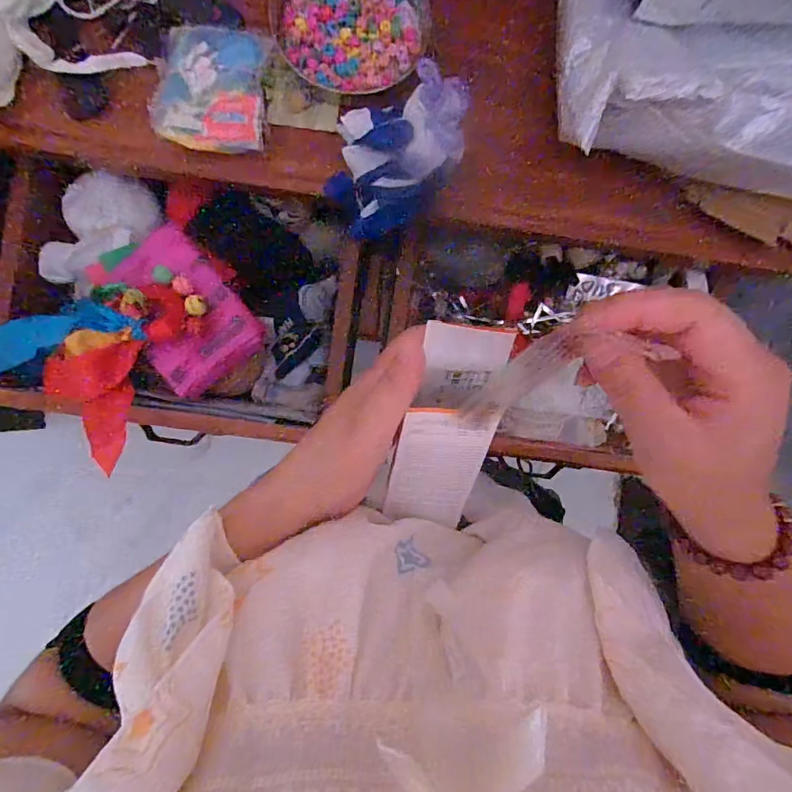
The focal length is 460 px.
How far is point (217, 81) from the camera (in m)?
0.389
